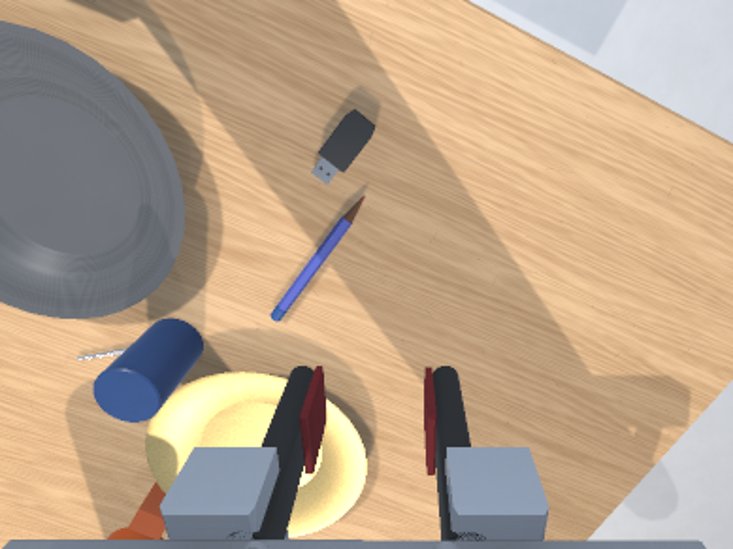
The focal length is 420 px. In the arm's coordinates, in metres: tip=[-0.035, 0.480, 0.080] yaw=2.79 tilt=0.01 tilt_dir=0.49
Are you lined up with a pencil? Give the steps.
Pencil: at (315, 261)
Going straight down, the gripper lands at: (392, 236)
Offset right in the image ≈ -0.049 m
Offset up in the image ≈ -0.015 m
Image right, in the arm's axes = (cos(yaw), sin(yaw)) = (cos(2.79), sin(2.79)) = (-0.939, 0.344)
Image up, in the arm's axes = (-sin(yaw), cos(yaw)) = (-0.344, -0.939)
Move = offset right × image right + offset up × image up = -0.049 × (-0.939, 0.344) + (-0.015) × (-0.344, -0.939) = (0.051, -0.003) m
Target = tip + move = (-0.035, 0.480) + (0.051, -0.003) = (0.016, 0.477) m
Distance to move = √(0.051² + (-0.003)²) = 0.051 m
Lined up (within 0.02 m)? 0.051 ≥ 0.02, so no
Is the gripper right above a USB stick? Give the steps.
USB stick: at (343, 146)
Going straight down, the gripper lands at: (392, 236)
Offset right in the image ≈ -0.027 m
Offset up in the image ≈ 0.057 m
Image right, in the arm's axes = (cos(yaw), sin(yaw)) = (cos(2.79), sin(2.79)) = (-0.939, 0.344)
Image up, in the arm's axes = (-sin(yaw), cos(yaw)) = (-0.344, -0.939)
Move = offset right × image right + offset up × image up = -0.027 × (-0.939, 0.344) + 0.057 × (-0.344, -0.939) = (0.006, -0.063) m
Target = tip + move = (-0.035, 0.480) + (0.006, -0.063) = (-0.029, 0.417) m
Distance to move = √(0.006² + (-0.063)²) = 0.063 m
Lined up (within 0.02 m)? 0.063 ≥ 0.02, so no
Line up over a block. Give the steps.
Block: at (149, 514)
Going straight down, the gripper lands at: (392, 236)
Offset right in the image ≈ -0.188 m
Offset up in the image ≈ -0.219 m
Image right, in the arm's axes = (cos(yaw), sin(yaw)) = (cos(2.79), sin(2.79)) = (-0.939, 0.344)
Image up, in the arm's axes = (-sin(yaw), cos(yaw)) = (-0.344, -0.939)
Move = offset right × image right + offset up × image up = -0.188 × (-0.939, 0.344) + (-0.219) × (-0.344, -0.939) = (0.252, 0.141) m
Target = tip + move = (-0.035, 0.480) + (0.252, 0.141) = (0.217, 0.621) m
Distance to move = √(0.252² + 0.141²) = 0.289 m
Lined up already (within 0.02 m)? 0.289 ≥ 0.02, so no
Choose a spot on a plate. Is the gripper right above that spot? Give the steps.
Plate: at (245, 423)
Going straight down, the gripper lands at: (392, 236)
Offset right in the image ≈ -0.112 m
Offset up in the image ≈ -0.150 m
Image right, in the arm's axes = (cos(yaw), sin(yaw)) = (cos(2.79), sin(2.79)) = (-0.939, 0.344)
Image up, in the arm's axes = (-sin(yaw), cos(yaw)) = (-0.344, -0.939)
Move = offset right × image right + offset up × image up = -0.112 × (-0.939, 0.344) + (-0.150) × (-0.344, -0.939) = (0.157, 0.102) m
Target = tip + move = (-0.035, 0.480) + (0.157, 0.102) = (0.122, 0.582) m
Distance to move = √(0.157² + 0.102²) = 0.187 m
Lined up (within 0.02 m)? 0.187 ≥ 0.02, so no
